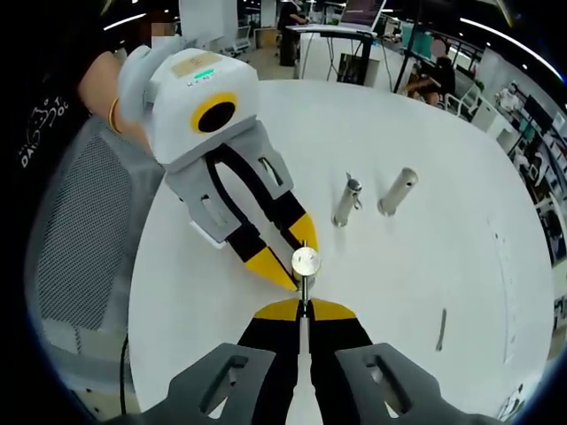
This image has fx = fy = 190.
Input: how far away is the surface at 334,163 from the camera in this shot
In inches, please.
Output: 10
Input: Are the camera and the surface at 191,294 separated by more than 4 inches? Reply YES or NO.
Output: YES
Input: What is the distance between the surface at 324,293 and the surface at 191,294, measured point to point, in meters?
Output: 0.14
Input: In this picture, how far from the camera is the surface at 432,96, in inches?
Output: 50
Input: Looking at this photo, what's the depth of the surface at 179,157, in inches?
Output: 3
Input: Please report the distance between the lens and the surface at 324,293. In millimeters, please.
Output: 169
